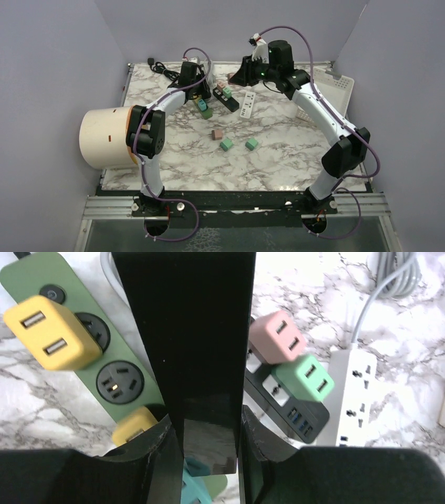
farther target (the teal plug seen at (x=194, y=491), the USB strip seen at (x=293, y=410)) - The USB strip
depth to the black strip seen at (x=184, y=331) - 6.1 centimeters
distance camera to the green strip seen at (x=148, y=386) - 19.5 centimeters
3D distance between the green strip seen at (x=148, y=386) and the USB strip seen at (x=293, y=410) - 15.2 centimeters
